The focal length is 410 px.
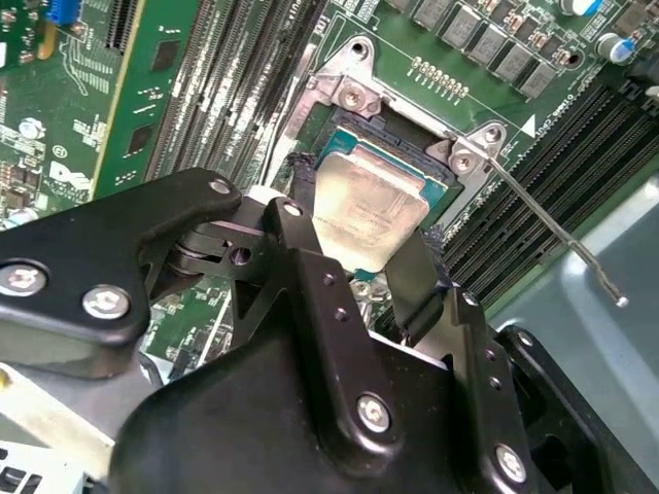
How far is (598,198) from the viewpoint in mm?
154

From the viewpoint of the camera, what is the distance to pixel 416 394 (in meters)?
0.080

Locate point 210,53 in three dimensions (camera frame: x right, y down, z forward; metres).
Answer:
(-0.038, -0.062, 0.131)

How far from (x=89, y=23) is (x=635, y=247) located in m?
0.207

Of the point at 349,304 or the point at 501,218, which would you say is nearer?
the point at 349,304

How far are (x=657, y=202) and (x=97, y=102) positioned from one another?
210 millimetres

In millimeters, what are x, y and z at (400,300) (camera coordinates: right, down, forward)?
(25, 19, 142)

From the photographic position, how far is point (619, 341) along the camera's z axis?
14.1 centimetres

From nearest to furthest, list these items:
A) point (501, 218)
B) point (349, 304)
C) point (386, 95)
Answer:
point (349, 304), point (386, 95), point (501, 218)

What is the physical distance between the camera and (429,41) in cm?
12.9

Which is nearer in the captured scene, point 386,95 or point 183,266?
point 183,266

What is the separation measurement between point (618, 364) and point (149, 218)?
0.502 feet

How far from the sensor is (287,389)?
0.218 feet

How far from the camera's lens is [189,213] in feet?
0.298

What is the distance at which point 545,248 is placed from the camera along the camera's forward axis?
0.171 m

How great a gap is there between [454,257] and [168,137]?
4.87 inches

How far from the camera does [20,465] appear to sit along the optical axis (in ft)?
0.701

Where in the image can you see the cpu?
(371, 206)
